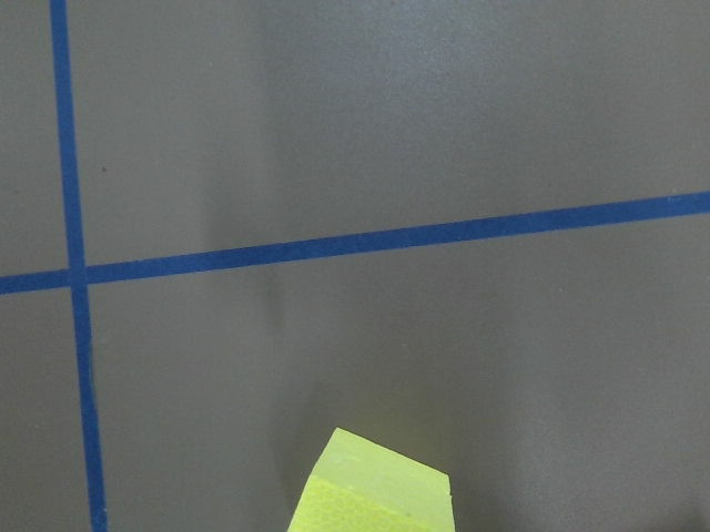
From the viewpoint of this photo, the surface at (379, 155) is 9.7 inches away.
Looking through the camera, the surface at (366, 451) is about 9.3 inches away.
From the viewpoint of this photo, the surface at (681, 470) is 9.2 inches away.
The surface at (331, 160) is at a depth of 9.8 inches.
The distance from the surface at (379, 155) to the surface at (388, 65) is 1.7 inches.
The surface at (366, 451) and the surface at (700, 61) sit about 9.2 inches from each other.
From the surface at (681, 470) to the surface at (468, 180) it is 6.5 inches.
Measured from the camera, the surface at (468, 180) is 9.5 inches away.
